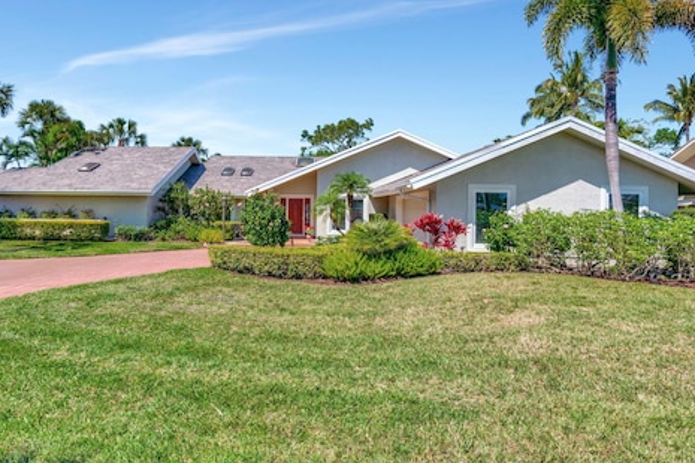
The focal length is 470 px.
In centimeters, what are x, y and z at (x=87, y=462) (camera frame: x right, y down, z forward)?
(-193, 171, 335)

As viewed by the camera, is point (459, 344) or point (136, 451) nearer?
point (136, 451)

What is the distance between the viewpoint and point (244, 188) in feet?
93.1

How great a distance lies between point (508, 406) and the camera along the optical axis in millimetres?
4620

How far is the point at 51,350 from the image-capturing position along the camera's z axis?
231 inches

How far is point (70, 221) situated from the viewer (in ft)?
74.7

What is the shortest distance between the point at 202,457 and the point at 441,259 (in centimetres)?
932

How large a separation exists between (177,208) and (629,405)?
24.7 meters

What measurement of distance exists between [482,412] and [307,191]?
21.2 m

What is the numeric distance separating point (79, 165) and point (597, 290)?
1126 inches

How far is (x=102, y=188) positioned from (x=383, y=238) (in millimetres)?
19411

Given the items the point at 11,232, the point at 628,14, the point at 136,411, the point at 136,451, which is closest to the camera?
the point at 136,451

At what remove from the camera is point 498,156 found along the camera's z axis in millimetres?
14650

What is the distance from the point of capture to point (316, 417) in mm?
4219

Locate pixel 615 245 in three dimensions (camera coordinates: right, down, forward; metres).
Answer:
(6.20, 0.32, 11.35)

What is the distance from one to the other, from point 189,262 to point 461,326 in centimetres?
1066

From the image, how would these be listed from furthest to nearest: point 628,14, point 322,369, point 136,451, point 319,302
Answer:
point 628,14, point 319,302, point 322,369, point 136,451

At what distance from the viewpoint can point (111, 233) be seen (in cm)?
2493

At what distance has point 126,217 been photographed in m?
25.1

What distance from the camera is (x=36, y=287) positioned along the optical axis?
10.3 metres

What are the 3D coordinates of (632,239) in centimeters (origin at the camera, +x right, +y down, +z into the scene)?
(652, 18, 1121)

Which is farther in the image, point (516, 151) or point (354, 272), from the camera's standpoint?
point (516, 151)
